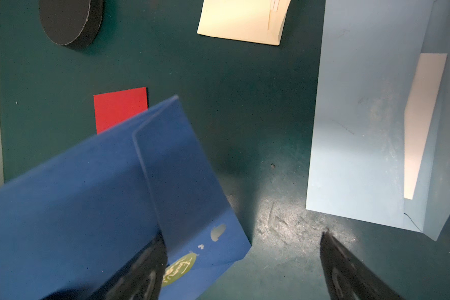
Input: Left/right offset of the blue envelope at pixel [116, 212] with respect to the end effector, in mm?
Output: left by 53mm
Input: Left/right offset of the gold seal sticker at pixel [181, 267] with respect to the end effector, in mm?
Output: left by 46mm
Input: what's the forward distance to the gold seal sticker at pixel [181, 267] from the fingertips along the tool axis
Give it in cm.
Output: around 1.6cm
